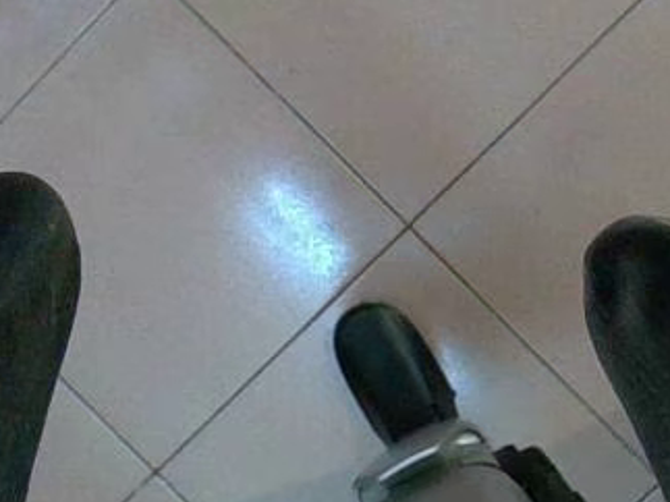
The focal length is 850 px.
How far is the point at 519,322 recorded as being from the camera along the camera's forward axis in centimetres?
68.0

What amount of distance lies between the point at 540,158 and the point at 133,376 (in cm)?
37.2

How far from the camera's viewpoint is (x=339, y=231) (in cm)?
67.3

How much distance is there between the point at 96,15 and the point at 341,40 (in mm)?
196

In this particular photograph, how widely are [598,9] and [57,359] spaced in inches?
24.66

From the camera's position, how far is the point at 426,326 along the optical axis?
681 mm

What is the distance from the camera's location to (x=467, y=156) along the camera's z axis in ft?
2.174

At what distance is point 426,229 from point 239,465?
250mm

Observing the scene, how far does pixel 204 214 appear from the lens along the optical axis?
676 mm

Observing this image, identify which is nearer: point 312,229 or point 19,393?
point 19,393

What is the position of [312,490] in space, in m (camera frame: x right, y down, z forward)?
(-0.020, 0.198, 0.703)

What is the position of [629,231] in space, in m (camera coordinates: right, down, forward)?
(0.036, -0.003, 0.105)

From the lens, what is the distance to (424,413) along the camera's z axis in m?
0.652

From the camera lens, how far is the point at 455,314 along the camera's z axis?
0.680 meters

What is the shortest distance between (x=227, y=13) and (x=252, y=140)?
10.1 centimetres

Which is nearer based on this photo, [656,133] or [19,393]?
[19,393]

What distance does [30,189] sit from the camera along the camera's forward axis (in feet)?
0.315

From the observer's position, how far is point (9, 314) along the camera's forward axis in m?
0.079

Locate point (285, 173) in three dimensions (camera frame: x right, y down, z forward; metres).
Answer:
(-0.040, -0.062, 0.669)

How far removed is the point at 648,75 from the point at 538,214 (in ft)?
0.439
